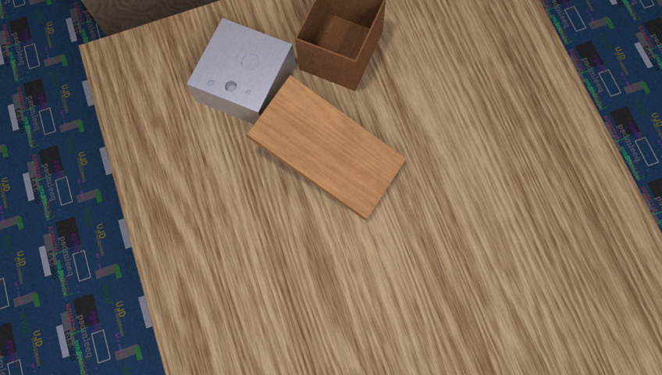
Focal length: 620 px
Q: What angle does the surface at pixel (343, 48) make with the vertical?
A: About 90°.
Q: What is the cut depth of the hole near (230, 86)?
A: About 0.015 metres.
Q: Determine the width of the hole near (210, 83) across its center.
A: About 0.011 metres.
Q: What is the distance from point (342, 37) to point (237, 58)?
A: About 0.179 metres.
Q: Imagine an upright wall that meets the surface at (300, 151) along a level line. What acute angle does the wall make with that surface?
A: About 74°.
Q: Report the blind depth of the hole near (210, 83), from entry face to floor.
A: About 0.005 metres.
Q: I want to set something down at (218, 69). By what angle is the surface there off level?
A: About 0°.
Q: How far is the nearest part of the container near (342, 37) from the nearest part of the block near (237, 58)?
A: About 0.010 metres.
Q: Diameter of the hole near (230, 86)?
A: About 0.018 metres.
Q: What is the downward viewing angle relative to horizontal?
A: About 73°.
